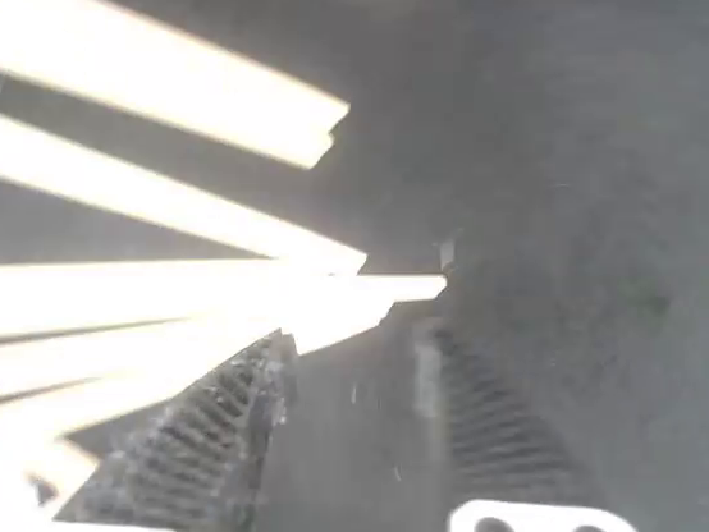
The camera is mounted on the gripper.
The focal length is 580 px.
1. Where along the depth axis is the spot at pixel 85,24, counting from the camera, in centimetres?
About 16.6cm from the camera.
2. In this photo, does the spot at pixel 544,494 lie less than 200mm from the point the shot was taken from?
yes
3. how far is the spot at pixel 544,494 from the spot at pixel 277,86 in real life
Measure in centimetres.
I get 13.9cm.
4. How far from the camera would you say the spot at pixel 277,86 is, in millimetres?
Roughly 177mm.
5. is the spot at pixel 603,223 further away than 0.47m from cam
no
